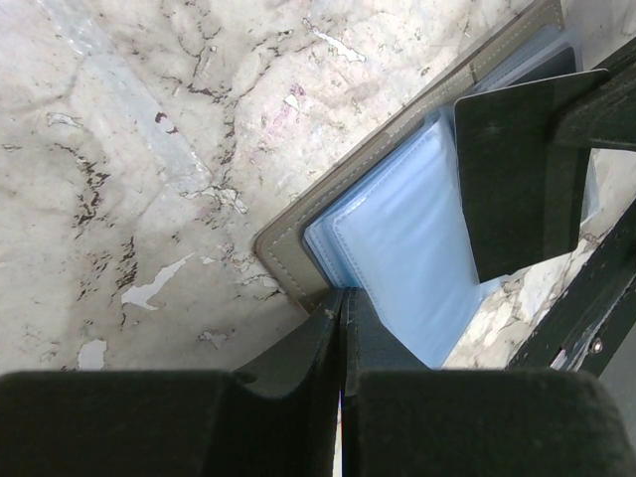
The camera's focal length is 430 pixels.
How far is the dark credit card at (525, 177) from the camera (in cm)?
17.9
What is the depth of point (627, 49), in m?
0.147
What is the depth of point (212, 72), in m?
0.109
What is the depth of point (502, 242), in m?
0.185
